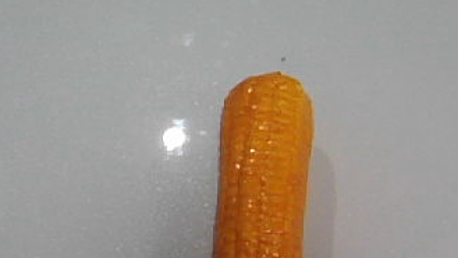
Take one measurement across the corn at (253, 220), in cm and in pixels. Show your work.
Real size: about 3.7 cm
Opposite edges: (216, 217), (302, 224)
Size in the image = sqrt((302 - 216)^2 + (224 - 217)^2) = 86 px
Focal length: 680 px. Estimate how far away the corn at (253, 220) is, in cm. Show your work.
Depth = focal length * real size / size in the image = 680 * 3.7 / 86 = 29.3 cm
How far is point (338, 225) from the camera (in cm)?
33.4
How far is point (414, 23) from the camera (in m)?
0.388
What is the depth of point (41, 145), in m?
0.364
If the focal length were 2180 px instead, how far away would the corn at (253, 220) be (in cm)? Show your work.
Depth = focal length * real size / size in the image = 2180 * 3.7 / 86 = 93.8 cm
